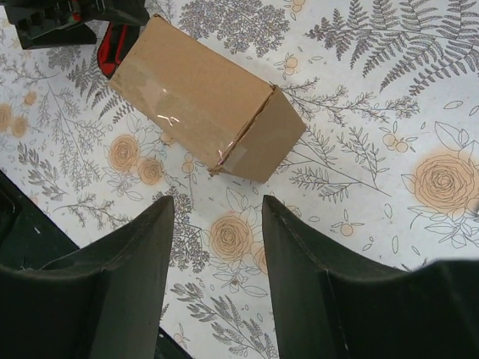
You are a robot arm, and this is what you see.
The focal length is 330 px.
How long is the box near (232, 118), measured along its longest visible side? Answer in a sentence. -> I make the box near (232, 118) about 14.3 cm.
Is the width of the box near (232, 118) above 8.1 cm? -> No.
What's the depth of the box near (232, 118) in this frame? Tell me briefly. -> Depth: 19.7 cm.
